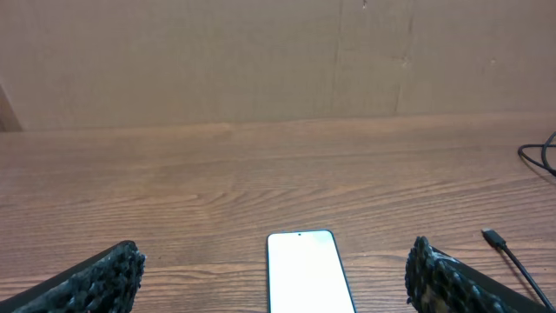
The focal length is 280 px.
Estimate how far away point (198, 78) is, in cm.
58.0
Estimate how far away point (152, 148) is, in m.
0.527
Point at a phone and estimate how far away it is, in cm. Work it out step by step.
Position in the image: (307, 282)
Edges: (267, 273), (343, 271)
Span in the image = √((343 − 267)² + (273 − 271)²) = 76 px
True span ≈ 7.5 cm
Distance = focal length × true span / span in the image = 280 × 7.5 / 76 = 27.6 cm
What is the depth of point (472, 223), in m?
0.345
